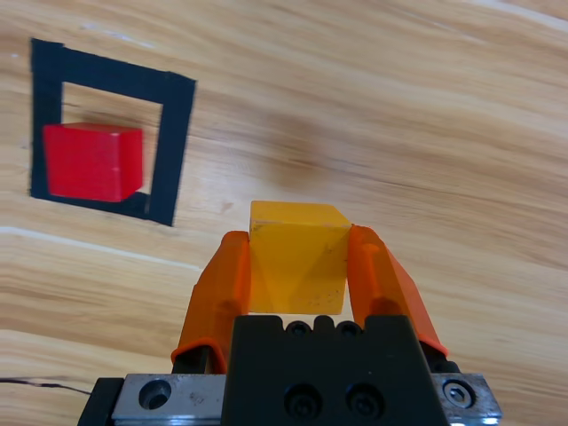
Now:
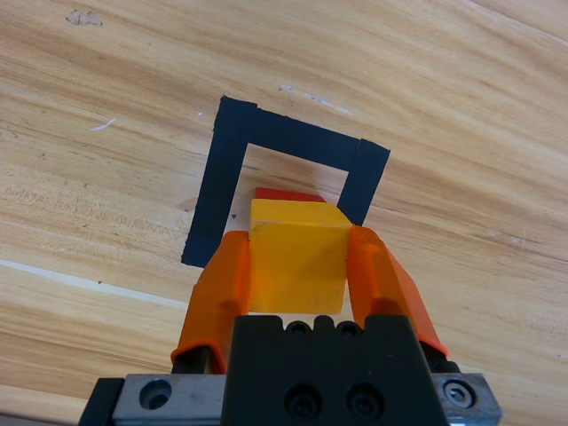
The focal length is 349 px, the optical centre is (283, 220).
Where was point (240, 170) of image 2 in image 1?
[61, 108]
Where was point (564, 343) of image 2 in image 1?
[413, 268]
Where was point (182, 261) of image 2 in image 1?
[30, 195]
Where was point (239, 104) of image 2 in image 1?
[48, 45]
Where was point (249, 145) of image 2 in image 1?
[65, 83]
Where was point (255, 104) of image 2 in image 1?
[62, 44]
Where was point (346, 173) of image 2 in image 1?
[160, 105]
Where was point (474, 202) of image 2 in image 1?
[291, 128]
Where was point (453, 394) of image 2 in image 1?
on the gripper
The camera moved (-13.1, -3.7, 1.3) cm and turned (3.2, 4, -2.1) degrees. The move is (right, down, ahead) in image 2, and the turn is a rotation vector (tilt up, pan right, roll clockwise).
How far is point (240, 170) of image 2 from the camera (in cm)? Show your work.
Same point in image 1: (61, 108)
Lens distortion: small
With the camera's turn undone = (61, 108) rotated by (-3.2, -4, 2.1) degrees = (34, 116)
Disparity in x = 34 - 240 = -206 px
Pixels from centre = 34 - 283 = -249 px
Depth = (focal length * move right - pixels from centre * move ahead) / disparity = (349 * (-13.1) - (-249) * 1.3) / (-206) = (-4571.9 - (-323.7)) / (-206) = -4248.2 / (-206) = 20.6 cm
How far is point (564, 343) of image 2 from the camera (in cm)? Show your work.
Same point in image 1: (413, 268)
Lens distortion: small
With the camera's turn undone = (413, 268) rotated by (-3.2, -4, 2.1) degrees = (385, 291)
Disparity in x = 385 - 564 = -179 px
Pixels from centre = 385 - 283 = 102 px
Depth = (focal length * move right - pixels from centre * move ahead) / disparity = (349 * (-13.1) - 102 * 1.3) / (-179) = (-4571.9 - 132.6) / (-179) = -4704.5 / (-179) = 26.3 cm
